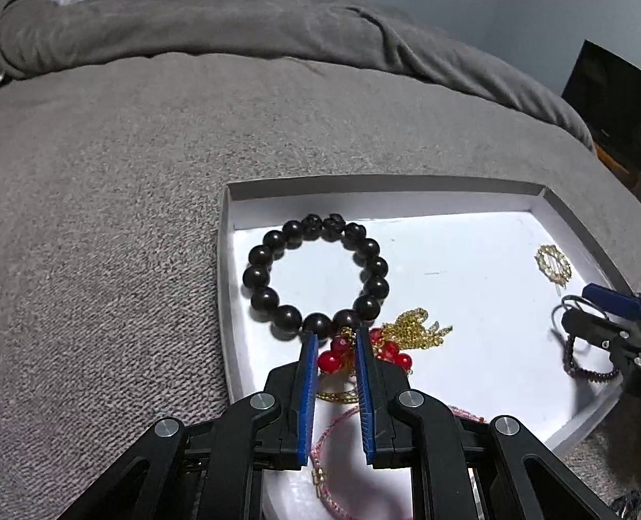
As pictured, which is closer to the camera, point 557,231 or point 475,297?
point 475,297

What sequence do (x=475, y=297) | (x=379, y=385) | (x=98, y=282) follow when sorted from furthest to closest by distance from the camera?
1. (x=475, y=297)
2. (x=98, y=282)
3. (x=379, y=385)

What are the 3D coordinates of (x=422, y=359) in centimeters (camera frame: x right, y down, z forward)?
(5.3, 5.2, 15.3)

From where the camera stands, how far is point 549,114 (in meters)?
0.620

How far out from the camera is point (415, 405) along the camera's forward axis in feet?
0.227

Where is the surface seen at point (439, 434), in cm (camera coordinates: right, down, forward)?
(2.6, 3.9, 5.9)

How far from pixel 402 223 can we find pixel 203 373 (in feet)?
0.545

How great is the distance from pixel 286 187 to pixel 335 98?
263mm

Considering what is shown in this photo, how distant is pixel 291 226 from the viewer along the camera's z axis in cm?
18.8

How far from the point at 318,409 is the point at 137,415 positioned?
0.272 feet

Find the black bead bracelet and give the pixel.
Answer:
(316,276)

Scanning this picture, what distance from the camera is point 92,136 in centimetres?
24.7

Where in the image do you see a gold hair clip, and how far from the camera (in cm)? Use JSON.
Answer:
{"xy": [553, 262], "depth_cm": 21.9}

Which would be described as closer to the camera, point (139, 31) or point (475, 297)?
point (475, 297)

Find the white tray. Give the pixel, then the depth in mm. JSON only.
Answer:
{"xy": [490, 192], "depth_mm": 237}

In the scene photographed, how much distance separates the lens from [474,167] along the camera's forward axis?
314 mm

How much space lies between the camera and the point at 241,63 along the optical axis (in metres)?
0.445

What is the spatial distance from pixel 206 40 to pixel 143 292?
1.784 feet

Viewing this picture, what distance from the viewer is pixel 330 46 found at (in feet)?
1.658

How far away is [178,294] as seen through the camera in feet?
0.509

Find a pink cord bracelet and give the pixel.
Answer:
[352, 476]
